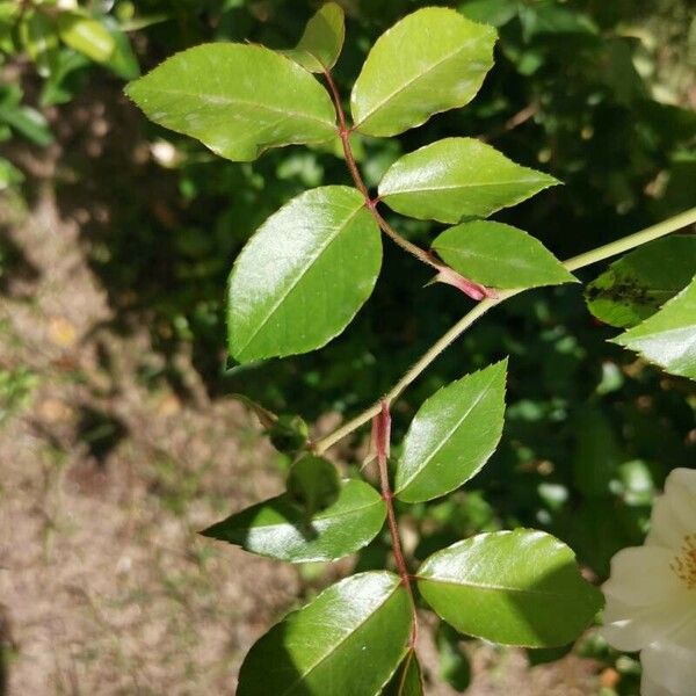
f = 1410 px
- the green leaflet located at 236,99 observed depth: 10.6 inches.
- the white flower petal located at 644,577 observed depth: 12.3 inches.
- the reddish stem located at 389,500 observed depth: 11.2 inches.
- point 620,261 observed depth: 11.5 inches.
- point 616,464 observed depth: 15.9 inches.
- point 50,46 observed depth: 15.0 inches.
